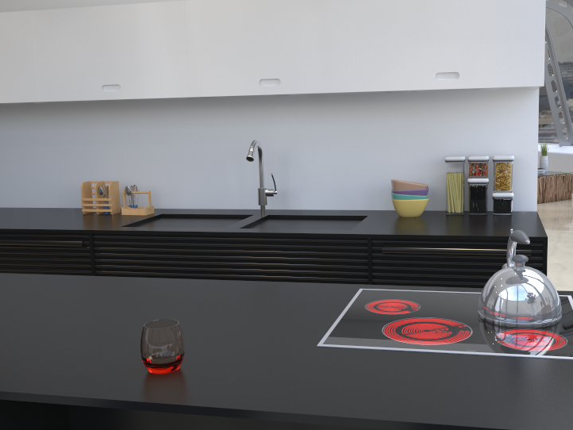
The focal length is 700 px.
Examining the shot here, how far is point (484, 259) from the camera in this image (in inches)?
123

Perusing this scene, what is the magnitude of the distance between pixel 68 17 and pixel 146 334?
9.80 ft

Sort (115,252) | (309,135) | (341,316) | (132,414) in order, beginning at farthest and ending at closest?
1. (309,135)
2. (115,252)
3. (341,316)
4. (132,414)

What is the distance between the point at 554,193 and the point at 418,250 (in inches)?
320

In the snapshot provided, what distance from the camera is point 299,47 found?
3.68m

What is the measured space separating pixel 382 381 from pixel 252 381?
10.8 inches

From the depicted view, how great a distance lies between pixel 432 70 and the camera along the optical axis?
351cm

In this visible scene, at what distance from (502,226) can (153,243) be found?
172 centimetres

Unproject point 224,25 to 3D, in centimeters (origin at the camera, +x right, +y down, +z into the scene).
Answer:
(-33, -101, 379)

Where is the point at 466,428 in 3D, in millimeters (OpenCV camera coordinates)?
(319, 380, 1231)

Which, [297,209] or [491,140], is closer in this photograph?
[491,140]

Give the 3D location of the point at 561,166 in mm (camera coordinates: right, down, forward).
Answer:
(4865, -865, 12184)

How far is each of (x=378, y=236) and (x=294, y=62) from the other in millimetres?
1086

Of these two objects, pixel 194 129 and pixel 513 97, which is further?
pixel 194 129

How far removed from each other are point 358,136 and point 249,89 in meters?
0.68

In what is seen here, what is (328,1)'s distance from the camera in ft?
11.8

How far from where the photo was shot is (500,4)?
3369 mm

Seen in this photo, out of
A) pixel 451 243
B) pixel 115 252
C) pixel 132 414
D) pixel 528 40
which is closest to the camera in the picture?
pixel 132 414

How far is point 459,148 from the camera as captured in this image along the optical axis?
3.85 meters

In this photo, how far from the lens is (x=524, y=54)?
3.37 metres

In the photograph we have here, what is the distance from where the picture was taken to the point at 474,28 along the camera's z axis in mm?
3419

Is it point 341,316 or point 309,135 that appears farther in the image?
point 309,135

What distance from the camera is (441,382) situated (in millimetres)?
1439
